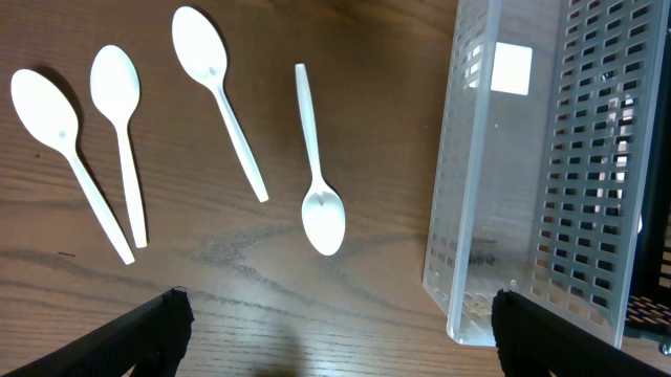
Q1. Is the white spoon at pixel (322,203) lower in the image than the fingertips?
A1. No.

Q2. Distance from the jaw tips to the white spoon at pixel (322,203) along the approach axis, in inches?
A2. About 7.6 in along the axis.

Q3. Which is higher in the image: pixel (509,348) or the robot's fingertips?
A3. In the image, the robot's fingertips appear higher than pixel (509,348).

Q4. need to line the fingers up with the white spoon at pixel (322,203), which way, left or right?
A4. I'm going with left.

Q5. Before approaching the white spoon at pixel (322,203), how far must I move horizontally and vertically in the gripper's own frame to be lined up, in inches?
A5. It's 0.5 in left and 2.8 in down in the gripper's frame.

